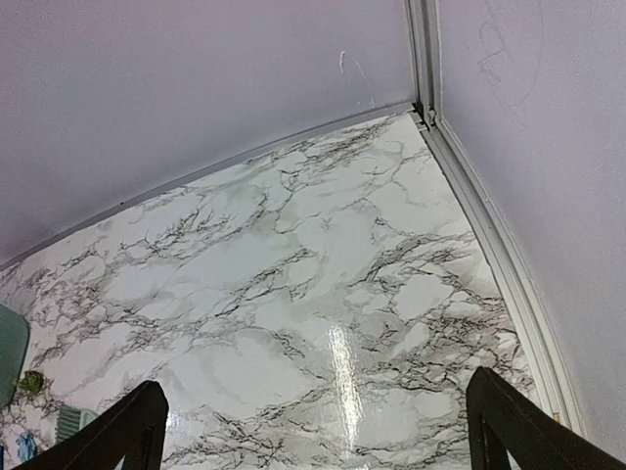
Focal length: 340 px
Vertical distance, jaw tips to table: 20.6 cm
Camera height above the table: 30.9 cm
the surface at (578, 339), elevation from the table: 2.4 cm
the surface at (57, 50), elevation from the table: 27.4 cm
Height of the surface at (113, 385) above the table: 0.0 cm
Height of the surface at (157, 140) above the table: 7.2 cm
